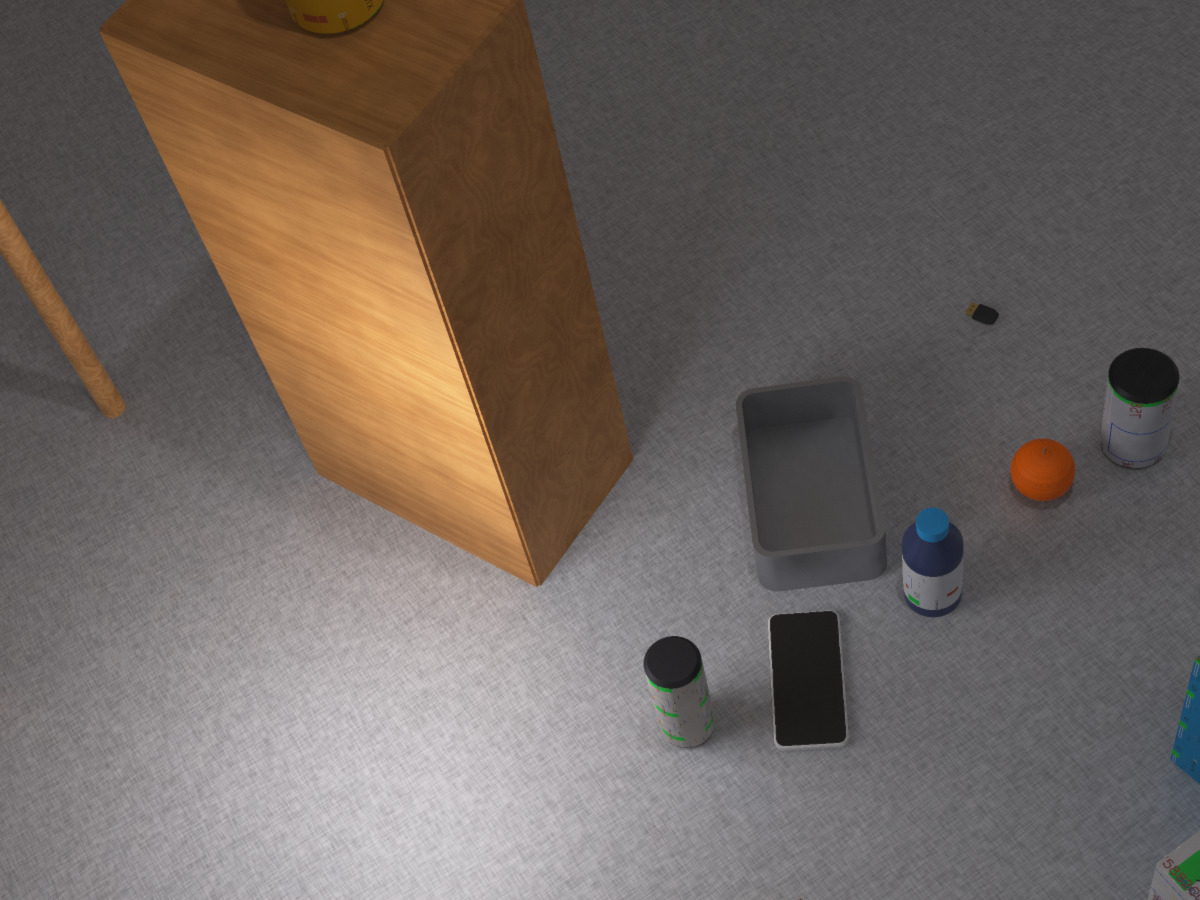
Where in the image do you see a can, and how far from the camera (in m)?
(679, 691), 1.701 m

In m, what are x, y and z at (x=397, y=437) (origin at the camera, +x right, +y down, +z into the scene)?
(-0.195, -0.012, 1.825)

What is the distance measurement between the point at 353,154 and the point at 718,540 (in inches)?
26.25

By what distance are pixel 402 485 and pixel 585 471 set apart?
0.613 ft

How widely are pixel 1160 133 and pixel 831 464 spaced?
0.57 m

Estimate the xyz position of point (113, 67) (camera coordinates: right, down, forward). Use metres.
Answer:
(-0.632, -0.497, 2.456)

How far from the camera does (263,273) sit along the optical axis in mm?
1702

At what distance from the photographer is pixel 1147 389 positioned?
1.81 m

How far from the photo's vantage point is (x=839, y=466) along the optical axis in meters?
1.95

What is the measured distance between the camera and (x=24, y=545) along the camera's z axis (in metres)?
2.05

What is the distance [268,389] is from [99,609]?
0.31 m

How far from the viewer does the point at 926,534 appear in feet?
5.72

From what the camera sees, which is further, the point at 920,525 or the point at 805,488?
the point at 805,488

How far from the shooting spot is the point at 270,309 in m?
1.76

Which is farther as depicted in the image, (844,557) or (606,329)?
(606,329)

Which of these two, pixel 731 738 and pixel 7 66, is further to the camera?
pixel 7 66

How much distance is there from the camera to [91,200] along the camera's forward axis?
7.636 feet

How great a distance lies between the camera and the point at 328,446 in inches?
77.09
